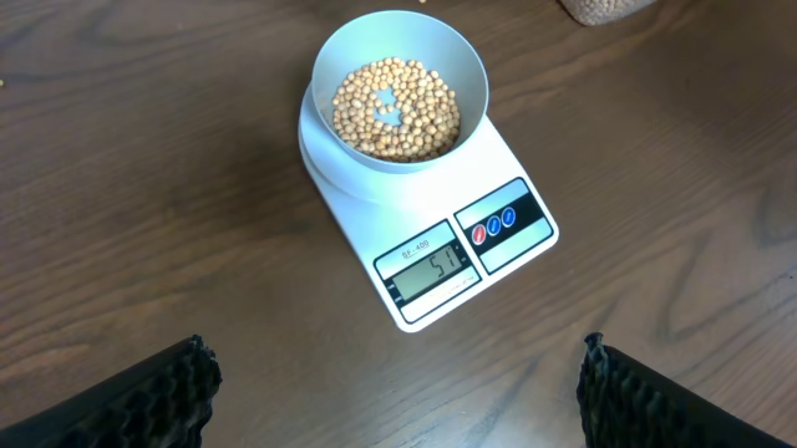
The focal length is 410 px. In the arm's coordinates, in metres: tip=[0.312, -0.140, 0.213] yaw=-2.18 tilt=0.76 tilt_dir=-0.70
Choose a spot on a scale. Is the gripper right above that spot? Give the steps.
Scale: at (429, 213)
Where the gripper would land: (372, 355)
Error right in the picture ≈ 0.039 m
Error up in the picture ≈ 0.105 m
Picture right, in the arm's axes = (cos(yaw), sin(yaw)) = (cos(-2.18), sin(-2.18)) = (-0.572, -0.820)
Picture up, in the arm's axes = (-sin(yaw), cos(yaw)) = (0.820, -0.572)
Move = error right * picture right + error up * picture up = 0.039 * (-0.572, -0.820) + 0.105 * (0.820, -0.572) = (0.064, -0.092) m
Target = tip + move = (0.312, -0.140) + (0.064, -0.092) = (0.376, -0.232) m
Distance to move = sqrt(0.064^2 + (-0.092)^2) = 0.112 m
Lined up (within 0.02 m)? 0.112 >= 0.02, so no
